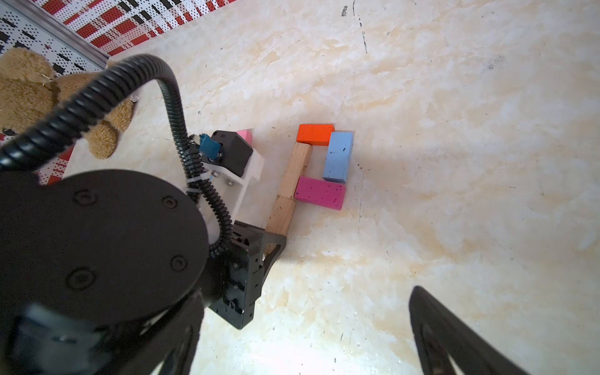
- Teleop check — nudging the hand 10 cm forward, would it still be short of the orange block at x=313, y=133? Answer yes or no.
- yes
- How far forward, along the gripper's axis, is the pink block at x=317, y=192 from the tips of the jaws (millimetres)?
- Around 170 mm to go.
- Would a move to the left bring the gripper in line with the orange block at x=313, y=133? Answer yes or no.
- no
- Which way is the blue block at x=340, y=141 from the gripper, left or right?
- Easy: right.
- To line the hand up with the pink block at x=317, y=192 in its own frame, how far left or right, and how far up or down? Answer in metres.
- Go 0.018 m right and 0.038 m down.
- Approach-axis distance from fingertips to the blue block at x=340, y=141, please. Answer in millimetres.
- Still 205 mm.
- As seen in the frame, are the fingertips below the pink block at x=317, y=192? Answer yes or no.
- Yes.
